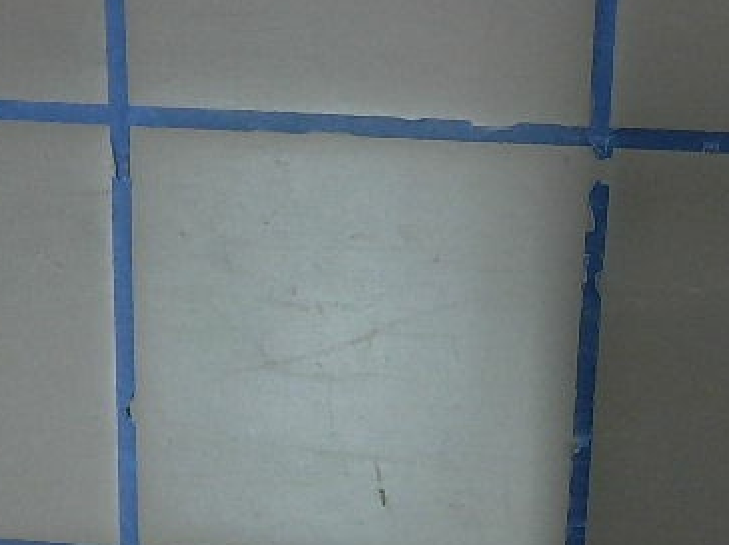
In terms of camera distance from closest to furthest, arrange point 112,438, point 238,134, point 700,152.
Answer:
1. point 700,152
2. point 238,134
3. point 112,438

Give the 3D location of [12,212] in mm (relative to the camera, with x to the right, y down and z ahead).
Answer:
(-178, -31, 492)

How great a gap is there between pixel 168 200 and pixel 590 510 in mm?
269

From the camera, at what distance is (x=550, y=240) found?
0.452 meters

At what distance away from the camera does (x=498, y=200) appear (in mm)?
453

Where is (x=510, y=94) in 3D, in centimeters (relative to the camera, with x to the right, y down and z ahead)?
(7.0, -8.6, 44.2)

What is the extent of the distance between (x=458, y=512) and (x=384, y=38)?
24.6 cm

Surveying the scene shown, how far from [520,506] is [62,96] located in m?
0.312

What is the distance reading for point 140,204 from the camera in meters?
0.482

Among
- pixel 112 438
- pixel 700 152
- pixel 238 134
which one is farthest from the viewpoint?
pixel 112 438

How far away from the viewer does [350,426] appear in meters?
0.488

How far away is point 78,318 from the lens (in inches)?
19.63

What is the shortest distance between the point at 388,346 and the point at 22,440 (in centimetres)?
20.6

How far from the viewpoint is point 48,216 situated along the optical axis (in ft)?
1.607

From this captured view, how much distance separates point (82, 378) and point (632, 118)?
1.026 feet

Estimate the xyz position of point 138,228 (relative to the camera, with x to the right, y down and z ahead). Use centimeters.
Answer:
(-11.4, -2.2, 48.4)

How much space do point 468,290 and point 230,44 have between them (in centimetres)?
16.7

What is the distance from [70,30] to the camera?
1.539ft

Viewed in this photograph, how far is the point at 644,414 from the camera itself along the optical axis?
18.19 inches

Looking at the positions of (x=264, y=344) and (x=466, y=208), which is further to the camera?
(x=264, y=344)

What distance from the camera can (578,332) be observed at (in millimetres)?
459

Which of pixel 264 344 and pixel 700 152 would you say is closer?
pixel 700 152

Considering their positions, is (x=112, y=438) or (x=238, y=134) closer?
(x=238, y=134)
